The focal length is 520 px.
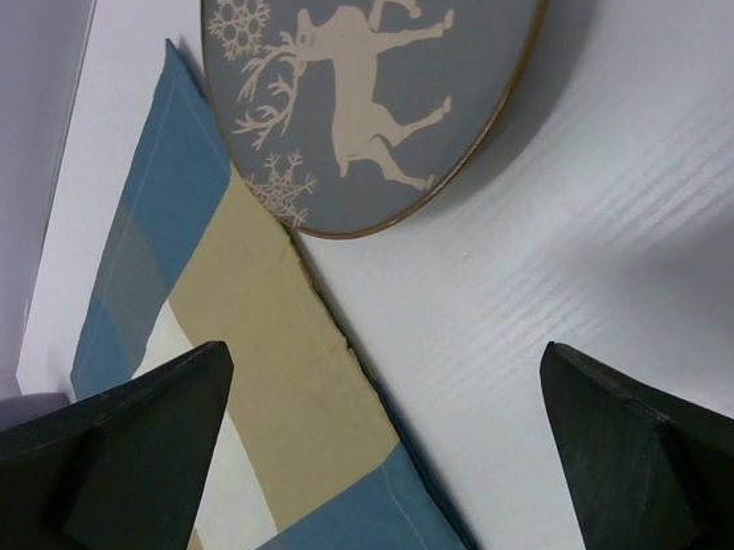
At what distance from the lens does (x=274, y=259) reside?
30.7cm

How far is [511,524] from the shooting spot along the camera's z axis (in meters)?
0.216

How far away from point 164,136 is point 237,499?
0.270 m

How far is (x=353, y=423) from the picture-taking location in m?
0.273

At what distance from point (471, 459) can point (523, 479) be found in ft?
0.082

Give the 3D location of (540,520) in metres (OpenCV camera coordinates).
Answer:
(0.070, 0.099, 0.205)

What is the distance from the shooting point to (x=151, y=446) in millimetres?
102

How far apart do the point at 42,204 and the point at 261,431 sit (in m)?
0.505

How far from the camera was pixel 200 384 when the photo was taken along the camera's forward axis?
0.127 metres

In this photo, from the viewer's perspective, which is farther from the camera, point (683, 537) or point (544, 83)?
point (544, 83)

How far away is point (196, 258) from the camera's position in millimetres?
375

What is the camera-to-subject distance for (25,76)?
20.39 inches

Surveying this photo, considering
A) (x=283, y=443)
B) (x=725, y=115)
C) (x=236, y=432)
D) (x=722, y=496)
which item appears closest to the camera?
(x=722, y=496)

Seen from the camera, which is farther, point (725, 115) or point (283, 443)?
point (283, 443)

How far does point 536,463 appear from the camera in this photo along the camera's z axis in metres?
0.203

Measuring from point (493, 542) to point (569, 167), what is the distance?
161 millimetres

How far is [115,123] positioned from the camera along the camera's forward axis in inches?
17.84

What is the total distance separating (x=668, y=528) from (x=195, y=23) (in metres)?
0.365

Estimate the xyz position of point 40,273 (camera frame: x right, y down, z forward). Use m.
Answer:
(-0.438, -0.003, 0.706)

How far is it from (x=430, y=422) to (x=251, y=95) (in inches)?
7.64

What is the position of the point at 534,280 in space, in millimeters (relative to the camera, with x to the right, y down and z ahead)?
(63, 2, 194)

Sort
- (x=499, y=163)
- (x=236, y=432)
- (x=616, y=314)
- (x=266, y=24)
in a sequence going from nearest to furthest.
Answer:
(x=616, y=314)
(x=499, y=163)
(x=266, y=24)
(x=236, y=432)

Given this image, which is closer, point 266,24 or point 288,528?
point 266,24
